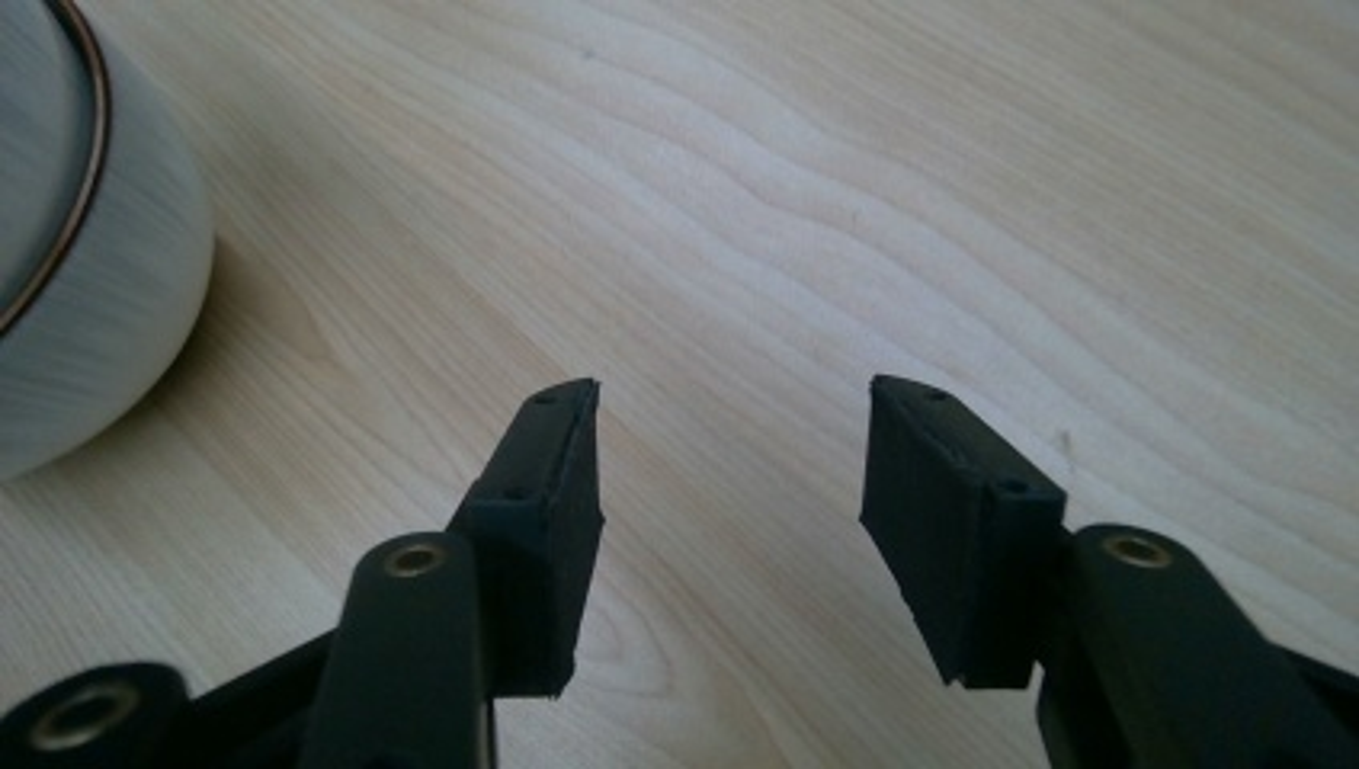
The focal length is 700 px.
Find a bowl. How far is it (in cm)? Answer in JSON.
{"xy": [107, 289], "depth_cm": 13.3}
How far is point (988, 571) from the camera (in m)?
0.071
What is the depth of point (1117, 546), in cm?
6.7
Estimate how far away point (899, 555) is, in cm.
9.0
